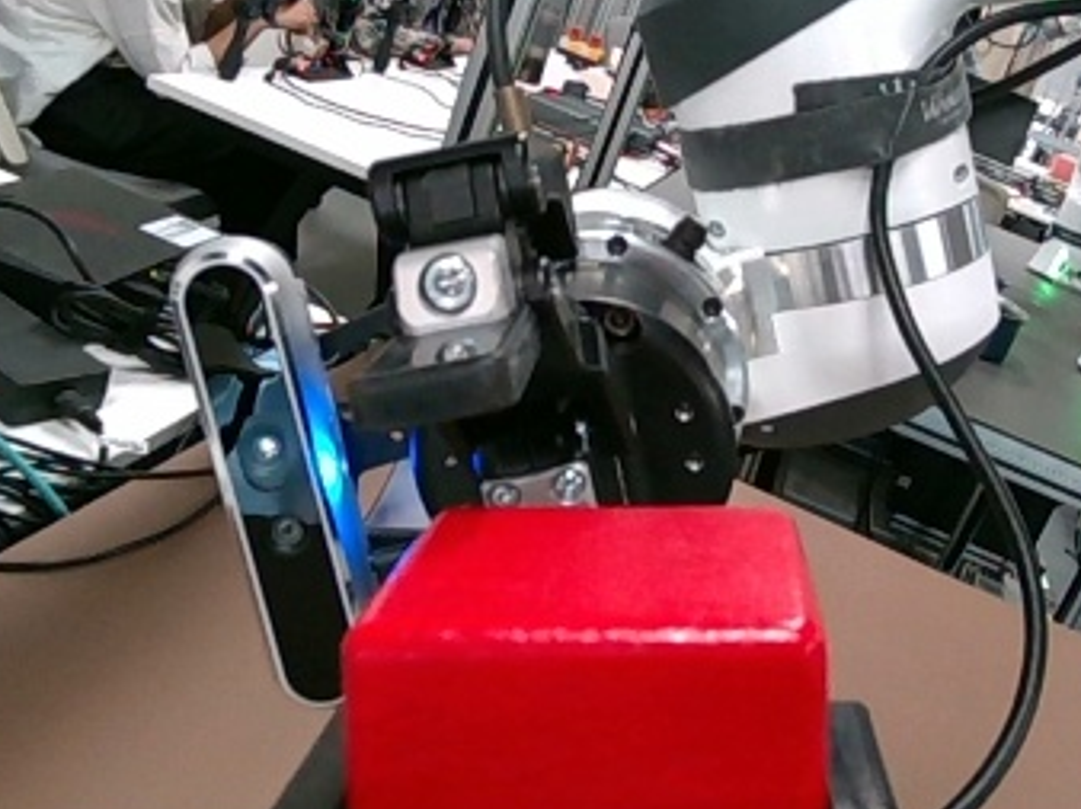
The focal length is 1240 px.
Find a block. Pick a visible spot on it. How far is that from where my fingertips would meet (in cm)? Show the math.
Where the fingertips would meet: pixel (600, 767), depth ≈ 16.4 cm
Block: pixel (583, 801), depth ≈ 11.9 cm
Ahead = object depth - fingertip depth = 11.9 - 16.4 = -4.5 cm
Right of the fingertips ≈ 0.1 cm
Down from the fingertips ≈ -1.4 cm
Straight-line distance = √(ahead² + right² + down²) = √((-4.5)² + 0.1² + (-1.4)²) = 4.7 cm
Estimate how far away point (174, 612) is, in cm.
76.2
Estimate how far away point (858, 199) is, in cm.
38.4
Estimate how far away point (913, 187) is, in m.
0.39
